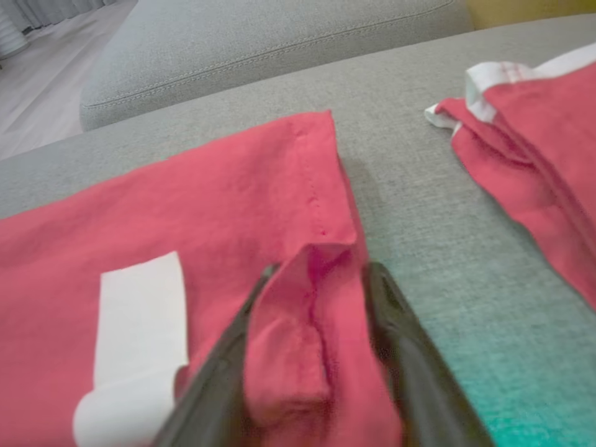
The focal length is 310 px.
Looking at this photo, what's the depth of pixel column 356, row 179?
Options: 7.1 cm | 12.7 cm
12.7 cm
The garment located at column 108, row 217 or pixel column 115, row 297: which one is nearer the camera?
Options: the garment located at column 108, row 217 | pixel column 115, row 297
pixel column 115, row 297
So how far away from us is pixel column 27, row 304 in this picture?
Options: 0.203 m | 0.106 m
0.106 m
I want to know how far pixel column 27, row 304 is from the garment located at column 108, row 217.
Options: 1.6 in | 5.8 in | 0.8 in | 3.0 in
1.6 in
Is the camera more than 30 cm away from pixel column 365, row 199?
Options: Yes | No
No
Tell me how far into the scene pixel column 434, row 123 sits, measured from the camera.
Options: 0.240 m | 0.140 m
0.140 m
